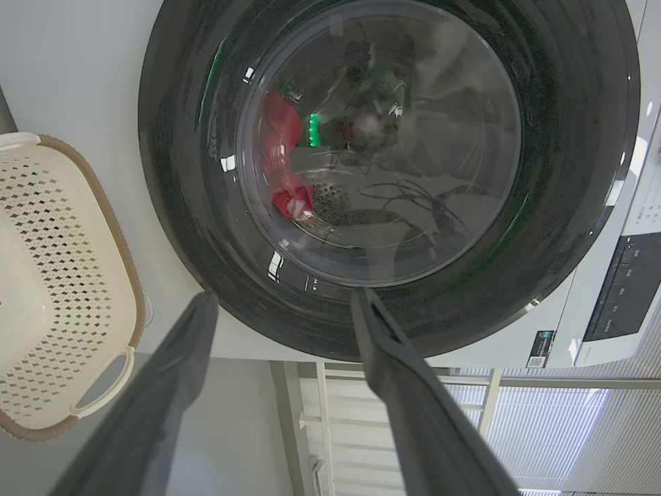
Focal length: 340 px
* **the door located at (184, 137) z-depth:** 12.2 inches
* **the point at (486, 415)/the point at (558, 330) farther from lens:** The point at (486, 415)
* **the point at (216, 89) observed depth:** 11.8 inches
